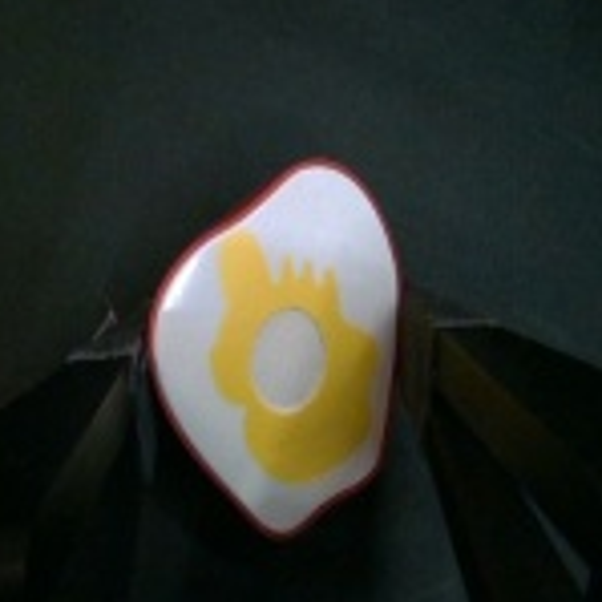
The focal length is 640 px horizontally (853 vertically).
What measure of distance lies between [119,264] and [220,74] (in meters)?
0.043

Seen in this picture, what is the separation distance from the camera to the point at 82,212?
142 millimetres

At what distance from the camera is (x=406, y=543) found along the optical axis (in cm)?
15.5

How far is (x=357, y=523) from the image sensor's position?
151 millimetres

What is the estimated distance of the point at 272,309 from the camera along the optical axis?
12.6 centimetres

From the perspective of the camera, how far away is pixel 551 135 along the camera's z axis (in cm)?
17.5

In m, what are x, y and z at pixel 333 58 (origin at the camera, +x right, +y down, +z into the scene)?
(0.008, -0.047, 0.161)

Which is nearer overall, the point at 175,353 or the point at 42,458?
the point at 42,458

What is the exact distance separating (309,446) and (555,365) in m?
0.049

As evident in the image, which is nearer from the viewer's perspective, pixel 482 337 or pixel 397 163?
pixel 482 337

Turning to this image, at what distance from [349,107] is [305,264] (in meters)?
0.047

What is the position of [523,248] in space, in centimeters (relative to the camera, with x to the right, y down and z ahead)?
(5.8, -1.0, 17.0)

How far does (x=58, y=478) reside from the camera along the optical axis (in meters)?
0.079

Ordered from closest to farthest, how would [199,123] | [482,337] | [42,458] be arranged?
[42,458], [482,337], [199,123]

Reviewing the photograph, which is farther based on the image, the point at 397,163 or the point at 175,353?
the point at 397,163

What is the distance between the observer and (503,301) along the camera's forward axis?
16.7 centimetres

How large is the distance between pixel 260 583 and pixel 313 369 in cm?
4.2

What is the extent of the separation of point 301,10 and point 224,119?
0.030 metres

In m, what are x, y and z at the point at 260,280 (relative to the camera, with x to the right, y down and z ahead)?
(-0.008, -0.003, 0.125)

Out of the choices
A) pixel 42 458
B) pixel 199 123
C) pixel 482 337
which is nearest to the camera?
pixel 42 458

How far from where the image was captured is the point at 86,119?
0.144 meters

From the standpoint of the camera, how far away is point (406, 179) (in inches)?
6.41

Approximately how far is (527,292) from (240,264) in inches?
3.29
